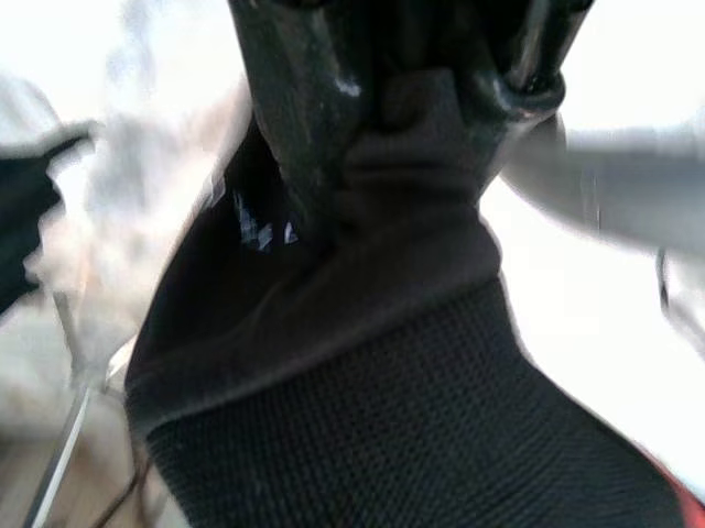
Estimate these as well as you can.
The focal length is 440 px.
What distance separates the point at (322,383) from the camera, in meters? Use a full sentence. The point at (322,383) lies at roughly 0.060 m from the camera.
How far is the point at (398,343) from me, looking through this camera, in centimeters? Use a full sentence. The point at (398,343) is at a depth of 6.0 cm.
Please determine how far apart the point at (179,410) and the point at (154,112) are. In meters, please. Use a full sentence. The Euclidean distance from the point at (179,410) to the point at (154,112) measures 0.892 m.
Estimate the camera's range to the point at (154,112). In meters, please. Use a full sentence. In camera coordinates, the point at (154,112) has a depth of 0.822 m.
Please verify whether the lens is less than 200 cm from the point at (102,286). yep
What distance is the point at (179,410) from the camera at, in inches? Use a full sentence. In camera coordinates, the point at (179,410) has a depth of 2.5 in.
